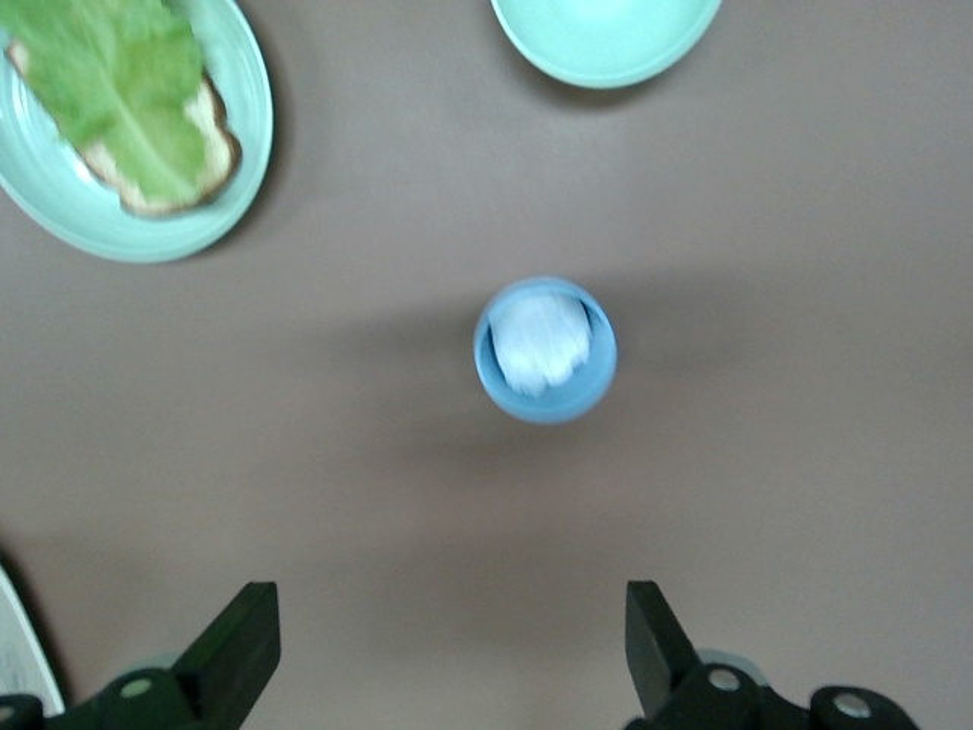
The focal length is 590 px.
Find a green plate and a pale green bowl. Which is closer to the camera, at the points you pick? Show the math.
Green plate: at (49, 181), depth ≈ 40.2 cm
Pale green bowl: at (593, 44), depth ≈ 36.2 cm
Comparison: 36.2 < 40.2
Closer to the camera: pale green bowl
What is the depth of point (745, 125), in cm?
38.6
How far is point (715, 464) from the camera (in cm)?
45.5
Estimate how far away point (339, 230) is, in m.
0.414
